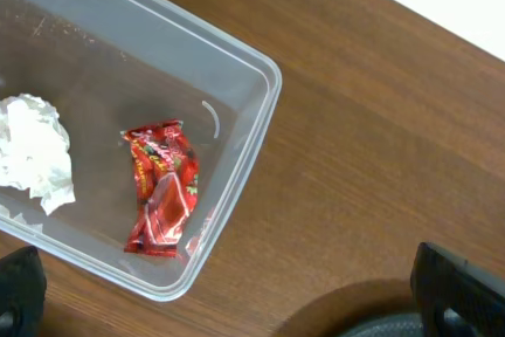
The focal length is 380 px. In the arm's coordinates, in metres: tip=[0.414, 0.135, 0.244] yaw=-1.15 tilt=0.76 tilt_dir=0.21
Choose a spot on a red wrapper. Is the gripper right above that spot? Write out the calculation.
Red wrapper: pixel (166, 163)
Where the gripper would land: (175, 247)
Error right in the picture: about -0.011 m
Error up in the picture: about 0.068 m
Picture right, in the arm's axes = (cos(yaw), sin(yaw)) = (cos(-1.15), sin(-1.15)) = (0.408, -0.913)
Picture up, in the arm's axes = (-sin(yaw), cos(yaw)) = (0.913, 0.408)
Move = error right * picture right + error up * picture up = -0.011 * (0.408, -0.913) + 0.068 * (0.913, 0.408) = (0.058, 0.038) m
Target = tip + move = (0.414, 0.135) + (0.058, 0.038) = (0.472, 0.173) m
Length of the move = sqrt(0.058^2 + 0.038^2) = 0.069 m
Lined up (within 0.02 m)? 0.069 >= 0.02, so no
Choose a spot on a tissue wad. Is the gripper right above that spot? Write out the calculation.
Tissue wad: pixel (18, 136)
Where the gripper would land: (175, 247)
Error right in the picture: about -0.123 m
Error up in the picture: about 0.079 m
Picture right, in the arm's axes = (cos(yaw), sin(yaw)) = (cos(-1.15), sin(-1.15)) = (0.408, -0.913)
Picture up, in the arm's axes = (-sin(yaw), cos(yaw)) = (0.913, 0.408)
Move = error right * picture right + error up * picture up = -0.123 * (0.408, -0.913) + 0.079 * (0.913, 0.408) = (0.022, 0.145) m
Target = tip + move = (0.414, 0.135) + (0.022, 0.145) = (0.436, 0.280) m
Length of the move = sqrt(0.022^2 + 0.145^2) = 0.147 m
Lined up (within 0.02 m)? 0.147 >= 0.02, so no
